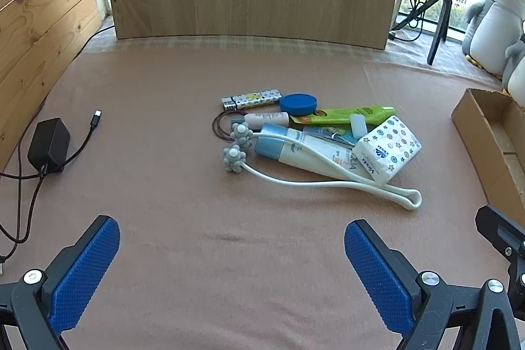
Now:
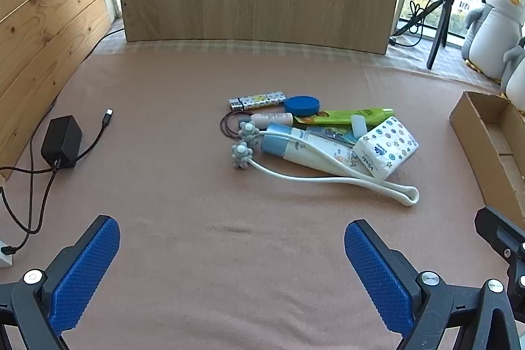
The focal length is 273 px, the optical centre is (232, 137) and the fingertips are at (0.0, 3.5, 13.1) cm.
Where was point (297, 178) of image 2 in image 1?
[293, 183]
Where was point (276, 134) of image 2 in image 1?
[270, 135]
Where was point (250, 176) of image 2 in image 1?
[244, 181]
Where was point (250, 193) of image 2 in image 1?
[244, 198]
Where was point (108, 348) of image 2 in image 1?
out of view
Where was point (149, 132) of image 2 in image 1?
[139, 135]
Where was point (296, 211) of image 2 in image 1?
[293, 217]
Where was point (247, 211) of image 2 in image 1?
[241, 217]
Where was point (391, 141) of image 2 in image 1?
[393, 142]
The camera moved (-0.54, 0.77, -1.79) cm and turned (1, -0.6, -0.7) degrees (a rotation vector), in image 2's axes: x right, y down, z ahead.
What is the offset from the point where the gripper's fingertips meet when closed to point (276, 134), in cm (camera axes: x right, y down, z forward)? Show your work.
Match in image 1: (270, 135)
Lens distortion: small
With the camera's turn undone = (270, 135) rotated by (-1, 0.6, 0.7) degrees = (273, 140)
Parallax in y = 140 - 134 = 6 px, too small to triangulate
Estimated depth: about 31.3 cm
Right of the camera = (x - centre x) * depth / focal length = (276 - 232) * 31.3 / 273 = 5.0 cm
Down from the camera = (y - centre y) * depth / focal length = (134 - 137) * 31.3 / 273 = -0.3 cm
Offset = (right, down, depth) - fingertips = (5.0, -0.3, 31.3) - (0.0, 3.5, 13.1) = (5.0, -3.8, 18.2) cm
Would closing now pinch that exact spot? no
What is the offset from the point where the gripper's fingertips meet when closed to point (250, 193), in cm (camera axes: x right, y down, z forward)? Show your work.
Match in image 1: (244, 198)
Lens distortion: too large to triangulate
Estimated depth: about 30.3 cm
Right of the camera = (x - centre x) * depth / focal length = (250 - 232) * 30.3 / 273 = 2.0 cm
Down from the camera = (y - centre y) * depth / focal length = (193 - 137) * 30.3 / 273 = 6.2 cm
Offset = (right, down, depth) - fingertips = (2.0, 6.2, 30.3) - (0.0, 3.5, 13.1) = (2.0, 2.7, 17.2) cm
Would closing now pinch that exact spot? no
